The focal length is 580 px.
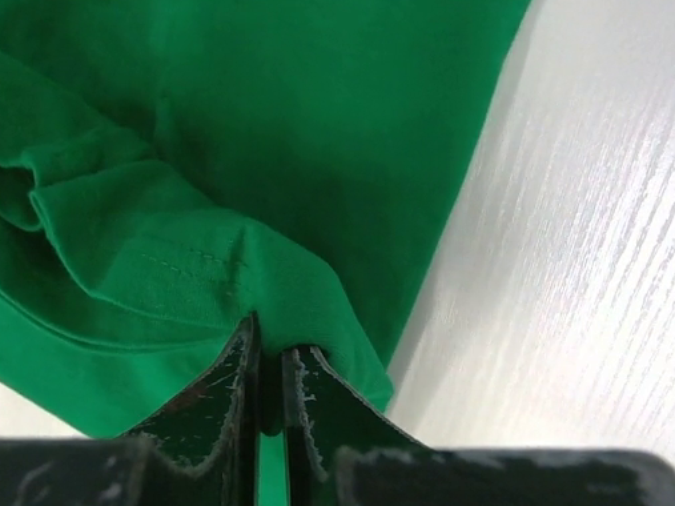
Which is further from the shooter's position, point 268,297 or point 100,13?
point 100,13

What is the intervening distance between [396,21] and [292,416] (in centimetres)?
11.5

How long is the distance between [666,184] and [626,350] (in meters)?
0.050

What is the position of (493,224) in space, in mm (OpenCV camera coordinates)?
(46, -9, 178)

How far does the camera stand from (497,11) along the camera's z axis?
15.5cm

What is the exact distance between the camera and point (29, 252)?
0.157 metres

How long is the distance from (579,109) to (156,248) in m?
0.120

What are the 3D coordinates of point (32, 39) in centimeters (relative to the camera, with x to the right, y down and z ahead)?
(-10.9, -7.7, 19.6)

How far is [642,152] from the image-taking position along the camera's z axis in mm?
161

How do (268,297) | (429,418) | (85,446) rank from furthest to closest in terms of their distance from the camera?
1. (429,418)
2. (268,297)
3. (85,446)

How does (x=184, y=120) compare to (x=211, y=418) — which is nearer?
(x=211, y=418)

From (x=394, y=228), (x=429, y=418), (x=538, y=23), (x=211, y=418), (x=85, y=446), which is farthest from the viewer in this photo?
(x=429, y=418)

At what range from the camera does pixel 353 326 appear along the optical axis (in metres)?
0.144

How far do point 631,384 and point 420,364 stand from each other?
64 millimetres

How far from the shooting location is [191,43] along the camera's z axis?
6.96 inches

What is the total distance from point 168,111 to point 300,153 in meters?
0.048

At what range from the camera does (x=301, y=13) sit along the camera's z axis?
0.540ft

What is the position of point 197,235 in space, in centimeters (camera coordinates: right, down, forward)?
(-3.5, -0.4, 14.0)

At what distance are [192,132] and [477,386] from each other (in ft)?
0.415

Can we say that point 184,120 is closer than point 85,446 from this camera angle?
No

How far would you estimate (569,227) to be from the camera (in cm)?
17.2

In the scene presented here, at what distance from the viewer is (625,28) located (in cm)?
15.4

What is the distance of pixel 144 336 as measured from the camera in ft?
0.518
